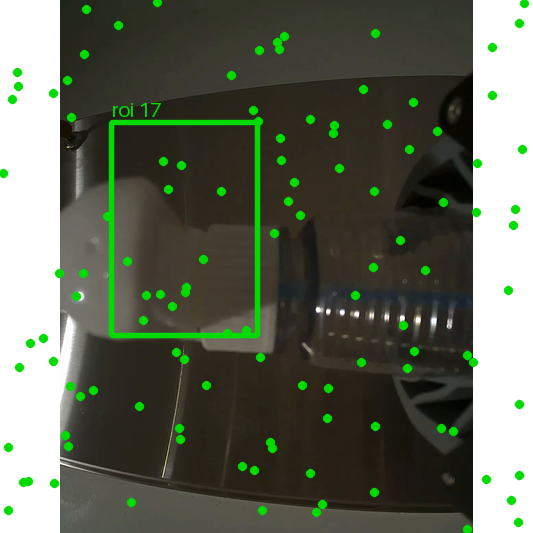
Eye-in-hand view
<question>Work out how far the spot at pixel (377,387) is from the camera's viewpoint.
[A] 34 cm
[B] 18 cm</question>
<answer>B</answer>
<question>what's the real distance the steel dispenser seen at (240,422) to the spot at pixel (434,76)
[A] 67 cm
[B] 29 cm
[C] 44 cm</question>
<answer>B</answer>
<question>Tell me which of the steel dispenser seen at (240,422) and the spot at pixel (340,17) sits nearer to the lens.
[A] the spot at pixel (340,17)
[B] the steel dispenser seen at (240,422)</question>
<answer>B</answer>
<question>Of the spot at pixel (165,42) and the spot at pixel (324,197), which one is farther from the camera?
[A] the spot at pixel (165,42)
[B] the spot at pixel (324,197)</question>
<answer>A</answer>
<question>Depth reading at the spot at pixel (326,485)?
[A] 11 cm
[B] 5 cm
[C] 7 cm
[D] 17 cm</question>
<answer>D</answer>
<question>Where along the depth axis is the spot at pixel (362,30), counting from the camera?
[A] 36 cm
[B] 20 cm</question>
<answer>A</answer>
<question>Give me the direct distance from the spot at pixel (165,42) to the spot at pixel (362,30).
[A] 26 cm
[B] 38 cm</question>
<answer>A</answer>
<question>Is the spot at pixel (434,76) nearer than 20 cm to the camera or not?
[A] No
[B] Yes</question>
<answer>A</answer>
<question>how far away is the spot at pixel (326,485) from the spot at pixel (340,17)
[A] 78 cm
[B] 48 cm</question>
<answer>B</answer>
